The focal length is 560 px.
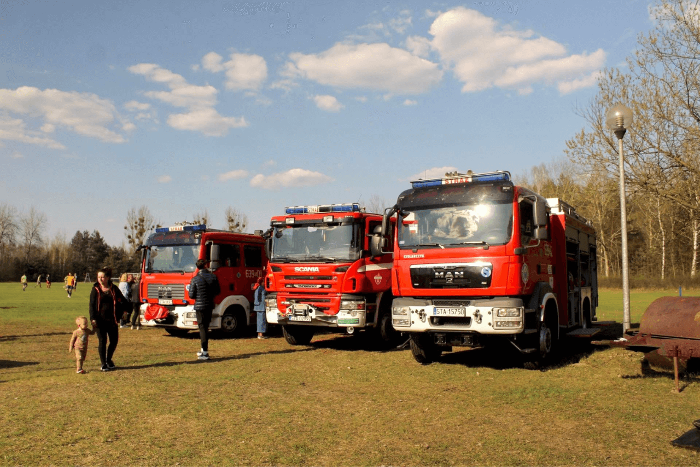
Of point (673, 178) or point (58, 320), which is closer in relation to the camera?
point (673, 178)

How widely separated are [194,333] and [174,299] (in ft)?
8.08

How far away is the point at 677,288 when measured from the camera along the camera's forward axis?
4094 cm

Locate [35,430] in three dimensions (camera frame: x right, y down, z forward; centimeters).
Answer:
(-336, 210, 595)

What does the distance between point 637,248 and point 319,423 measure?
191 feet

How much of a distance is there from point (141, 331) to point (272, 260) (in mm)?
6653

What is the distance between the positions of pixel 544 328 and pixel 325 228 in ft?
15.9

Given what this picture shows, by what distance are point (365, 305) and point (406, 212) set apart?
8.38ft

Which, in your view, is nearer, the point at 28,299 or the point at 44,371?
the point at 44,371

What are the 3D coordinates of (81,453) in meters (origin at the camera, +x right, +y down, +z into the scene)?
(-2.51, 2.06, 5.21)

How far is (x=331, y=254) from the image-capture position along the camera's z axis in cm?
1171

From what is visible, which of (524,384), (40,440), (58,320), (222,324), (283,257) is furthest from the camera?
(58,320)

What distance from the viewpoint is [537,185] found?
2235 inches

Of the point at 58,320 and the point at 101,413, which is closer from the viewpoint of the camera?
the point at 101,413

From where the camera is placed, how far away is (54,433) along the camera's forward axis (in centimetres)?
584

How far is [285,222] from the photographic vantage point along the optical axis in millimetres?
12477

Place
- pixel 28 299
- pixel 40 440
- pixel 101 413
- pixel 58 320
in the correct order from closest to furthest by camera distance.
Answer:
pixel 40 440 < pixel 101 413 < pixel 58 320 < pixel 28 299

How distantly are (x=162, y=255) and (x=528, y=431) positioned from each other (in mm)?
11370

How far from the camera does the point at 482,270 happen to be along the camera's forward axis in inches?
348

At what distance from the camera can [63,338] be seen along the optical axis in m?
14.5

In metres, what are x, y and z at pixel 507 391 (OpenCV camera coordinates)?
(2.23, 2.24, 7.88)

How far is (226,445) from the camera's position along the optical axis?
5.45 m

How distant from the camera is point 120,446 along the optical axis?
5438 mm
